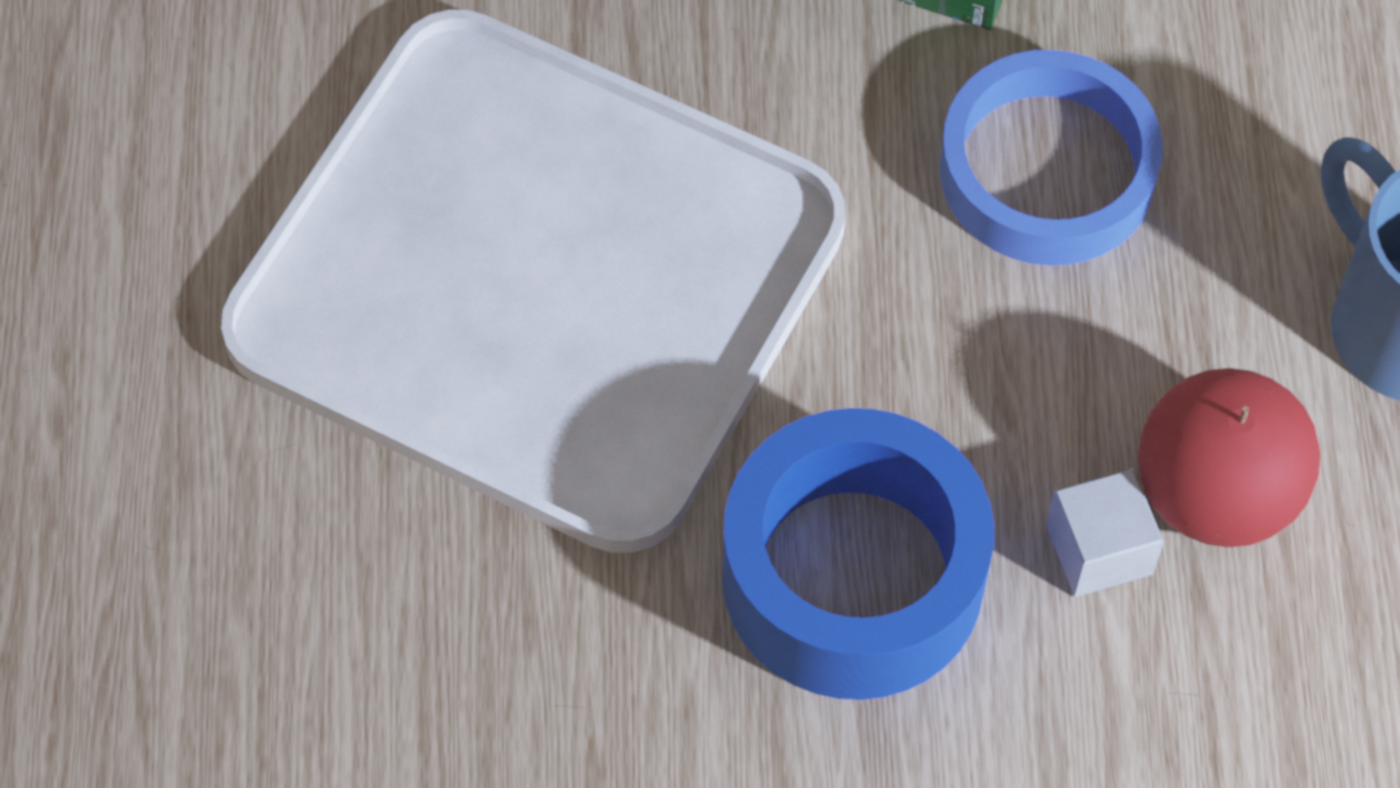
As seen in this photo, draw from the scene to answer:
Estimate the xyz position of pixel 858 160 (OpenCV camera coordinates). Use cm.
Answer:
(6.9, -10.1, 143.2)

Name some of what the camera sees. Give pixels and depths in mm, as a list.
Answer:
- block (1104, 532): 1316 mm
- tray (536, 279): 1401 mm

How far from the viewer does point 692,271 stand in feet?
4.60

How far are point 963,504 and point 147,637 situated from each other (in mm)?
331

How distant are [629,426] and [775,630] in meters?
0.13

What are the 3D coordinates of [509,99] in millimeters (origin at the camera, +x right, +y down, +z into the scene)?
(-83, -128, 1441)

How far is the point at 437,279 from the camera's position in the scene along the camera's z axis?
55.12 inches

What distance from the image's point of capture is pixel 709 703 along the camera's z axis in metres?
1.32

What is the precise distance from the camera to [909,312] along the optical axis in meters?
1.40

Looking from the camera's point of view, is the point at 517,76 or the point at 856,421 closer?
the point at 856,421

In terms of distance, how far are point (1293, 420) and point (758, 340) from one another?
0.23m

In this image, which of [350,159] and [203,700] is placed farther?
[350,159]

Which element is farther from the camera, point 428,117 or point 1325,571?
point 428,117

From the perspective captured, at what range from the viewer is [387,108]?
56.61 inches

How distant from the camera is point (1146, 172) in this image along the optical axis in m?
1.40

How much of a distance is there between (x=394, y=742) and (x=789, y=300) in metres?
0.25

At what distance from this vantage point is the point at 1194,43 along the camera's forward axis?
146.1 centimetres

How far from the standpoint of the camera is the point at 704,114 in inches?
56.20
